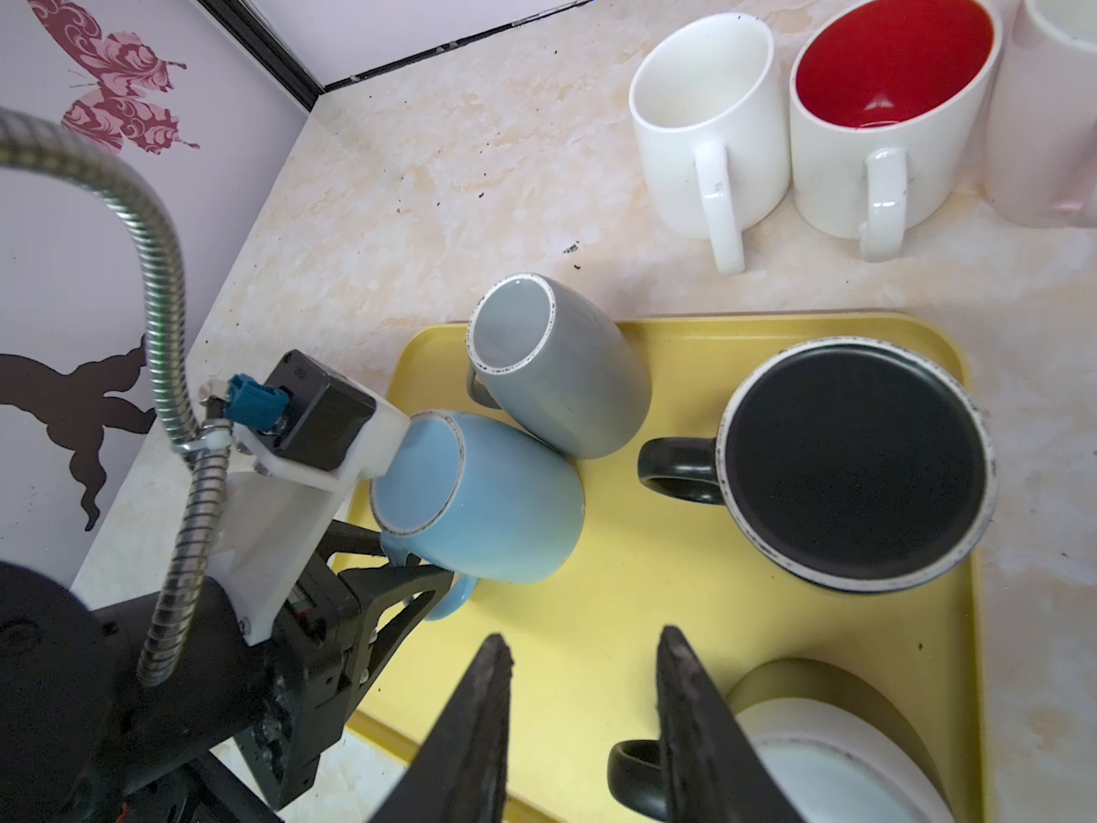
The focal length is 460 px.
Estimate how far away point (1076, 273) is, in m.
0.224
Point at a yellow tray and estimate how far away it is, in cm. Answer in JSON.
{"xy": [651, 570], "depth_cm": 25.9}
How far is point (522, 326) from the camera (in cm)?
23.8
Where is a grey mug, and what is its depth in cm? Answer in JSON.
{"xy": [565, 372], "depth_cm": 22.7}
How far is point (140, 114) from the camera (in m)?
0.553
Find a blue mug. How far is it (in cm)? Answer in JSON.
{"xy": [490, 498], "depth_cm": 21.9}
